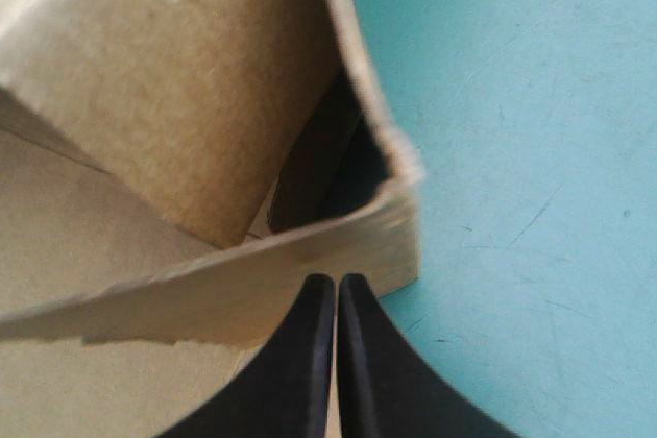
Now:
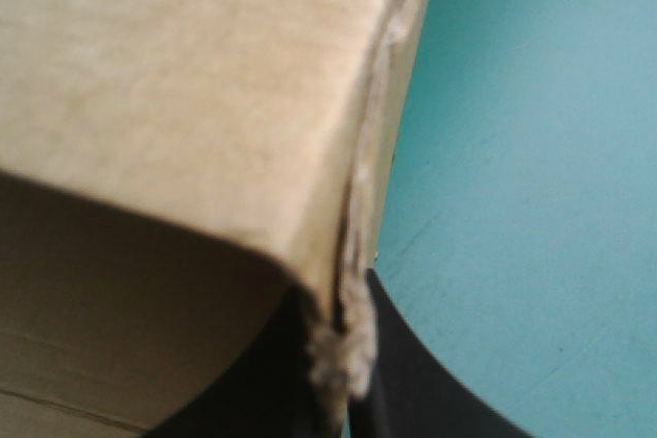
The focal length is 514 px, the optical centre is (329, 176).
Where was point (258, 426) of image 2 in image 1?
on the gripper
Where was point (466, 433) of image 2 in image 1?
on the gripper
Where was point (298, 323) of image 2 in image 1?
on the gripper
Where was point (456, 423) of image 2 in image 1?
on the gripper
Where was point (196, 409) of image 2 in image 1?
on the gripper
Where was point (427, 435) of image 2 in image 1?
on the gripper
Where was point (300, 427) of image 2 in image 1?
on the gripper
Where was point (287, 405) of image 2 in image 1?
on the gripper
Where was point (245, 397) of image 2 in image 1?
on the gripper
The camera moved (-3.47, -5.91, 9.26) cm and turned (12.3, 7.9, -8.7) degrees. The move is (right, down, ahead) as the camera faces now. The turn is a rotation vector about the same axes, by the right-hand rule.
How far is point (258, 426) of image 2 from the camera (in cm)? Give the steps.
In image 1: it moves with the camera, so can't triangulate
Depth: about 6.4 cm
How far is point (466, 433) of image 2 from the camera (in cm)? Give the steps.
In image 1: it moves with the camera, so can't triangulate
Depth: about 6.3 cm
